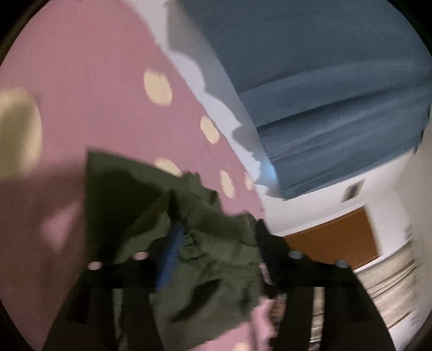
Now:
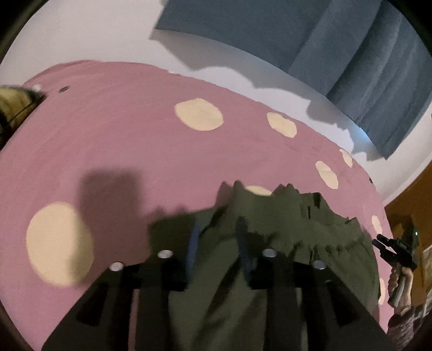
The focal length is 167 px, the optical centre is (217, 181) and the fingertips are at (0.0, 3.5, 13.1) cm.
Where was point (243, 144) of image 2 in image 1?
[175, 127]
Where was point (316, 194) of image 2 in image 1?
[213, 192]
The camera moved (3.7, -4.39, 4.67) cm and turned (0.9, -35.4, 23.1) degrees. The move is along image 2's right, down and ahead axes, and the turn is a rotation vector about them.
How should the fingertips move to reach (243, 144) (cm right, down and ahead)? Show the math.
Match in image 1: (175, 127)
Lens distortion: too large to triangulate
Depth ~ 31.1 cm
Right of the camera ~ 5.0 cm
Down from the camera ~ -7.1 cm
Offset = (right, down, depth) - fingertips = (5.0, -7.1, 31.1) - (0.0, 3.5, 13.1) = (5.0, -10.6, 18.0) cm
Would closing now pinch that exact spot? no
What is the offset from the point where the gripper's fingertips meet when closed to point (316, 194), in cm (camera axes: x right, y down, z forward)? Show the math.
Match in image 1: (213, 192)
Lens distortion: too large to triangulate
Depth ~ 30.3 cm
Right of the camera ~ 20.7 cm
Down from the camera ~ 2.9 cm
Offset = (right, down, depth) - fingertips = (20.7, 2.9, 30.3) - (0.0, 3.5, 13.1) = (20.7, -0.6, 17.2) cm
Would closing now pinch that exact spot? no
